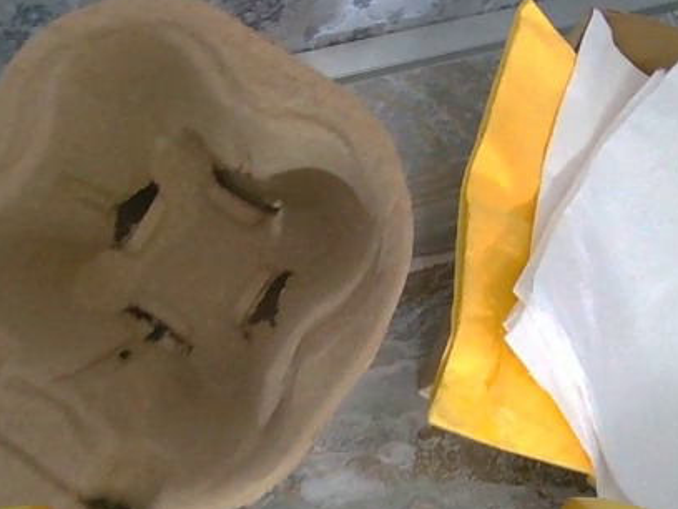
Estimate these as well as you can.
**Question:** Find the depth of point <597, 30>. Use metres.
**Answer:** 0.337 meters.

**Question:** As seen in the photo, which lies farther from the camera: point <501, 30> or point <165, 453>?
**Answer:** Point <501, 30>.

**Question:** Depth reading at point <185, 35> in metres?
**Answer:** 0.144 meters.

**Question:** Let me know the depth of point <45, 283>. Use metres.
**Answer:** 0.170 meters.

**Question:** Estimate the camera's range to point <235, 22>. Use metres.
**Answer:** 0.148 meters.

